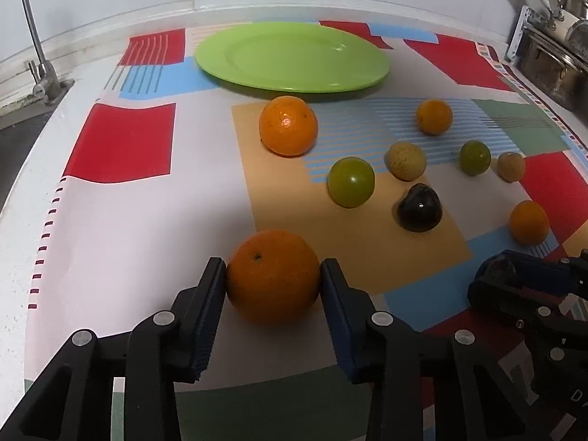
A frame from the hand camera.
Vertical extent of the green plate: 0.7 inches
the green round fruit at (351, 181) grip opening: 1.1 inches
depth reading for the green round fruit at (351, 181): 6.0 inches
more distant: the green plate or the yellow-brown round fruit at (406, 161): the green plate
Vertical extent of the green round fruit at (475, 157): 0.9 inches
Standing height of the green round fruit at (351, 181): 0.9 inches
